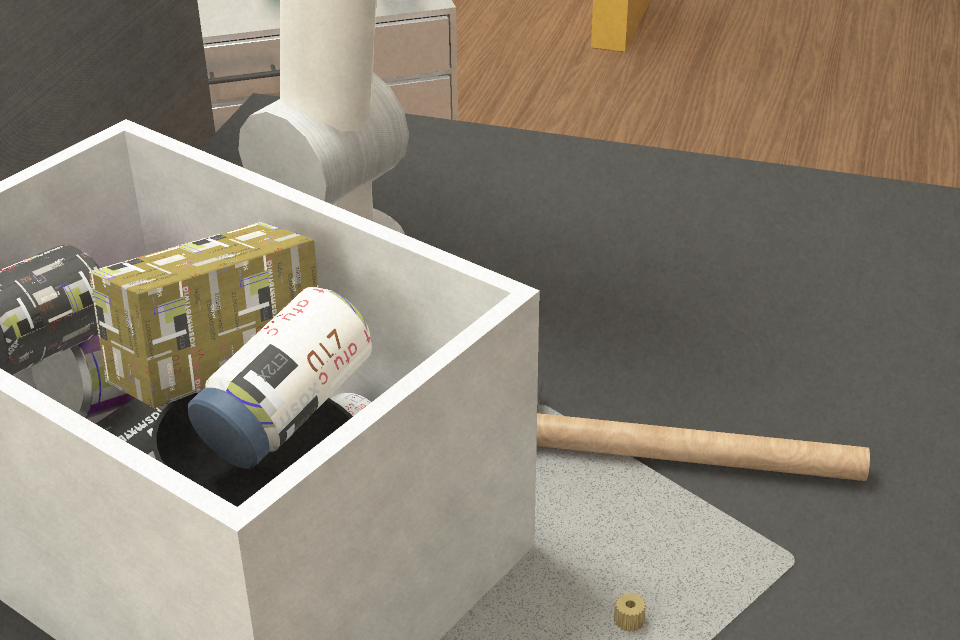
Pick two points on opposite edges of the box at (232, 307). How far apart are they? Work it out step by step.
True span: about 14.3 cm
Opposite edges: (100, 346), (317, 283)
Apparent span = sqrt((317 - 100)^2 + (346 - 283)^2) = 226 px
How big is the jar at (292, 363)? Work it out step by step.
True span: about 12.2 cm
Opposite edges: (210, 446), (351, 305)
Apparent span = sqrt((351 - 210)^2 + (446 - 305)^2) = 199 px
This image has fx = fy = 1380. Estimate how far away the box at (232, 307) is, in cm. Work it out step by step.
Distance from the camera = focal length * true span / apparent span = 1380 * 14.3 / 226 = 87.3 cm
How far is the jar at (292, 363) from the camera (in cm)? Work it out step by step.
Distance from the camera = focal length * true span / apparent span = 1380 * 12.2 / 199 = 84.6 cm
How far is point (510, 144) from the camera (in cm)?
146.0
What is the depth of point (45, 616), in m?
0.908
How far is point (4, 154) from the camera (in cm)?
122.9
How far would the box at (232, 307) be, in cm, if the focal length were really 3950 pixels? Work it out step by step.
Distance from the camera = focal length * true span / apparent span = 3950 * 14.3 / 226 = 249.9 cm
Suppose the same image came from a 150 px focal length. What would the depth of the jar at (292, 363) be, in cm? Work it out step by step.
Distance from the camera = focal length * true span / apparent span = 150 * 12.2 / 199 = 9.2 cm
